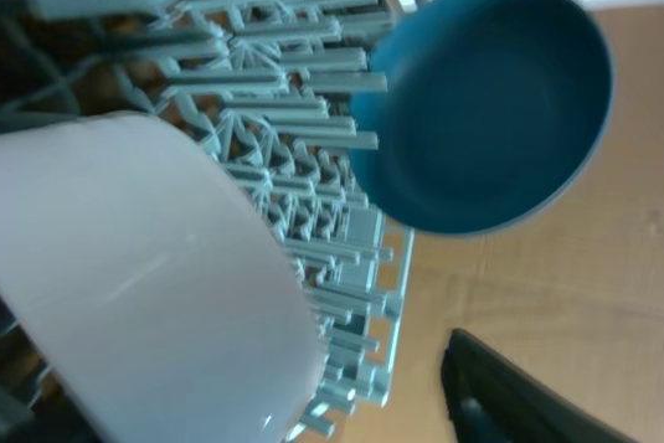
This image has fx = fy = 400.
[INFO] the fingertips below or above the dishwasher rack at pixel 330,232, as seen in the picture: Below.
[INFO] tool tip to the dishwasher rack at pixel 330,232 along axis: 0.364 m.
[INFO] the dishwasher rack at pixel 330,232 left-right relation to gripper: Right.
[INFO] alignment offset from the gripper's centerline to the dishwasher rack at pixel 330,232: 0.032 m to the right, 0.147 m down.
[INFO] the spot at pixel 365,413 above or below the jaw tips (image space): Below.
